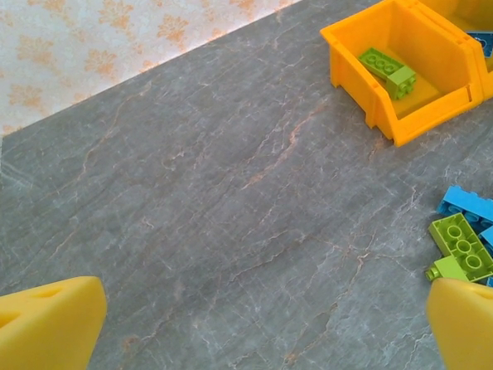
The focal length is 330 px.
Give the lateral move that would center the gripper on the green brick @ <451, 232>.
a: 194mm to the right b: 194mm to the left
=> a
